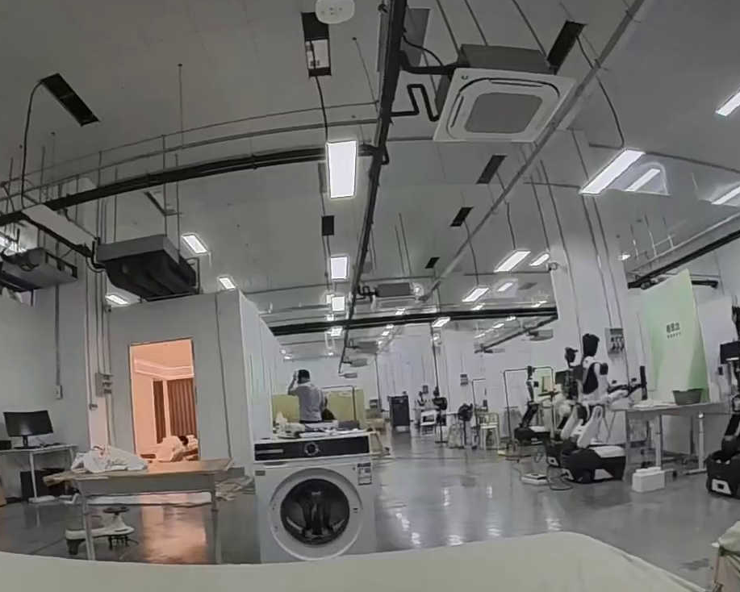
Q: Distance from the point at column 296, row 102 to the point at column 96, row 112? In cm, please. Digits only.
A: 279
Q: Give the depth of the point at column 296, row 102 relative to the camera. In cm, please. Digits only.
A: 631
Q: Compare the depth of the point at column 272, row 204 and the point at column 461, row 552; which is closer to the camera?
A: point at column 461, row 552
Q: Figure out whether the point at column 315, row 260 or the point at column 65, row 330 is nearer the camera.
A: point at column 65, row 330
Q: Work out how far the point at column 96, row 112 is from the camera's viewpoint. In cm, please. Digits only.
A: 538
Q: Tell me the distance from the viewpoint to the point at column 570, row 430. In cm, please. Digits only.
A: 520
